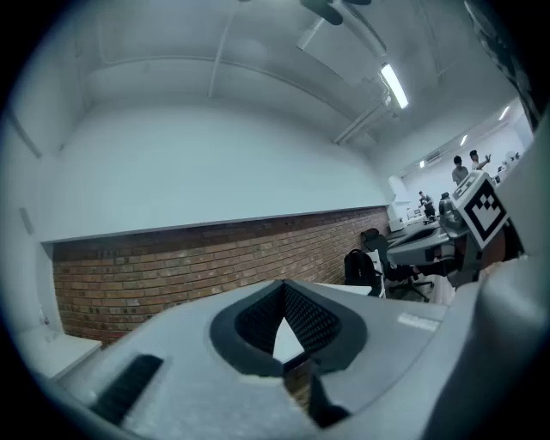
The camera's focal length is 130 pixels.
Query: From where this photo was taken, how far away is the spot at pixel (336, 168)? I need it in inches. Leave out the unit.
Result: 72.8
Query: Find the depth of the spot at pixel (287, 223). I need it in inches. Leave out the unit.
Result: 49.4
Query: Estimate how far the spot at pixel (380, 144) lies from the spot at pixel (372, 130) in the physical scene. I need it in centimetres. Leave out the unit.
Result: 51.4
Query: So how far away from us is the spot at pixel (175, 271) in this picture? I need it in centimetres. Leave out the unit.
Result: 70.1
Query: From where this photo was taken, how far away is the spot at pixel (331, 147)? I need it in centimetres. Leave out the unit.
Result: 203.5
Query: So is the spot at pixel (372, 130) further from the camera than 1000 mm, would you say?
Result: Yes.
